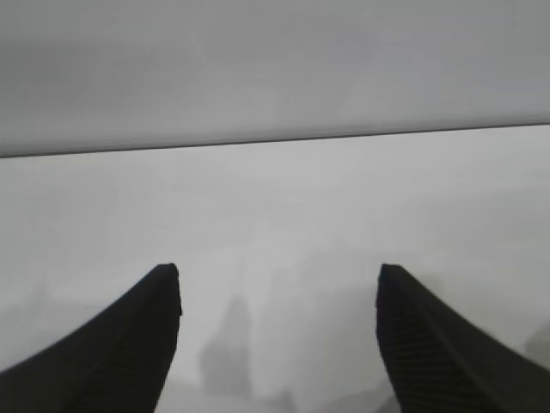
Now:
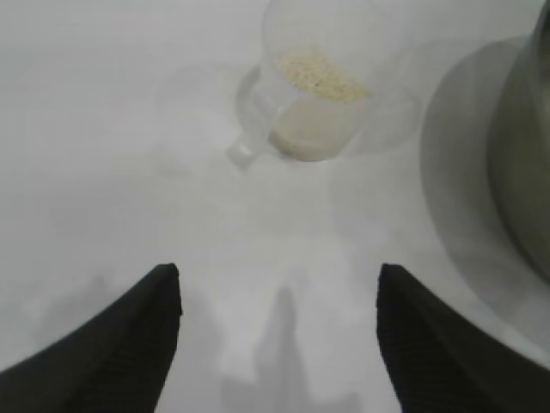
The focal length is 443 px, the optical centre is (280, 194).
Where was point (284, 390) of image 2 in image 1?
out of view
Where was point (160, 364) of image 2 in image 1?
on the gripper
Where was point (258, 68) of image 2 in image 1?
out of view
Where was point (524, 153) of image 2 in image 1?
out of view
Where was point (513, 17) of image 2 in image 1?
hidden
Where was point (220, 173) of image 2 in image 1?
out of view
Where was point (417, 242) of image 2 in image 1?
out of view
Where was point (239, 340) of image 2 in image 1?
out of view
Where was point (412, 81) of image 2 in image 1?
out of view
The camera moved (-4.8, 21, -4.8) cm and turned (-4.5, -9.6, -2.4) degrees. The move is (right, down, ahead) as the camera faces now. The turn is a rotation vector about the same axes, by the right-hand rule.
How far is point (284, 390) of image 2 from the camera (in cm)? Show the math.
Same point in image 1: out of view, so can't triangulate
Estimated depth ~ 21.9 cm
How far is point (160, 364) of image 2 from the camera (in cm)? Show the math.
Same point in image 1: it moves with the camera, so can't triangulate
Estimated depth ~ 10.5 cm
